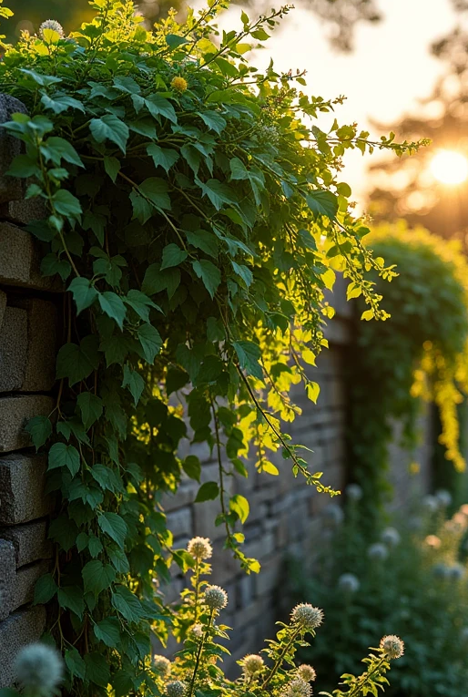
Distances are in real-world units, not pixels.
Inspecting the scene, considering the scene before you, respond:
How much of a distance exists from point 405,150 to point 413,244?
12.2 ft

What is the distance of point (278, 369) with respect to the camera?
221 centimetres

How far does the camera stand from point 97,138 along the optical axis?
1.64 m

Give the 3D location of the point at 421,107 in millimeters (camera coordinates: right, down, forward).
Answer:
(6033, -7764, 28310)

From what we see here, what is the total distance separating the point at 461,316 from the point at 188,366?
12.2 feet

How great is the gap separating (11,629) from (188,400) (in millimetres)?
683

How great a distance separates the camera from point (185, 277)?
1.95 meters

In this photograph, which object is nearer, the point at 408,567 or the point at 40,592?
the point at 40,592

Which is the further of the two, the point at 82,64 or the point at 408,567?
the point at 408,567

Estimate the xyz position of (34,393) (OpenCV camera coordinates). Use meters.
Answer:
(-0.44, 0.10, 1.93)

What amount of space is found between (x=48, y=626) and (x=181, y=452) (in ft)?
3.82

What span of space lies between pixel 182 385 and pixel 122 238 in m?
0.42

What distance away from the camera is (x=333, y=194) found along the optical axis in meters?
2.03

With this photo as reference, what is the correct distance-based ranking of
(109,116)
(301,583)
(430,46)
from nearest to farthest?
(109,116)
(301,583)
(430,46)

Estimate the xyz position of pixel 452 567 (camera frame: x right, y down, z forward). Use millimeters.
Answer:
(1242, 1244, 4860)

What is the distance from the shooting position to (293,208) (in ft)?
6.69

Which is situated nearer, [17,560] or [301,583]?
[17,560]

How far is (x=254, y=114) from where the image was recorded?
1.90 meters

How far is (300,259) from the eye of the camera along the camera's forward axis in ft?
6.78

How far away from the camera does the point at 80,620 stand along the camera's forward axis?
1874 mm

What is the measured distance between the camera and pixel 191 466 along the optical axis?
7.48ft

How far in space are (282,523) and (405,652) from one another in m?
0.90

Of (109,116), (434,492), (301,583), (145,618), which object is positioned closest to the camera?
(109,116)
